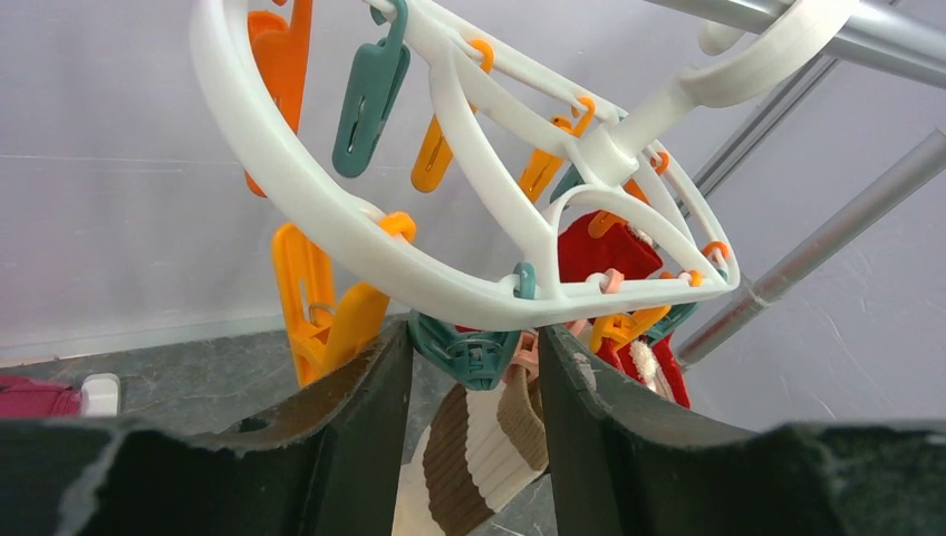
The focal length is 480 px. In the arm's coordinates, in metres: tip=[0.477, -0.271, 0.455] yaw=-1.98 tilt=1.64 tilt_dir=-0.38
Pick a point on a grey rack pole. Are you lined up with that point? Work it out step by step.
Grey rack pole: at (920, 164)
Spot straight below the gripper: (474, 329)
Offset right in the picture: about 0.264 m
Offset up in the picture: about 0.152 m
Picture right, in the arm's axes = (cos(yaw), sin(yaw)) = (cos(-1.98), sin(-1.98)) = (-0.398, -0.917)
Picture up, in the arm's axes = (-sin(yaw), cos(yaw)) = (0.917, -0.398)
Move = offset right * picture right + offset up * picture up = 0.264 * (-0.398, -0.917) + 0.152 * (0.917, -0.398) = (0.034, -0.303) m
Target = tip + move = (0.477, -0.271) + (0.034, -0.303) = (0.511, -0.574) m
Distance to move = sqrt(0.034^2 + (-0.303)^2) = 0.305 m
Lined up (within 0.02 m)? 0.305 >= 0.02, so no
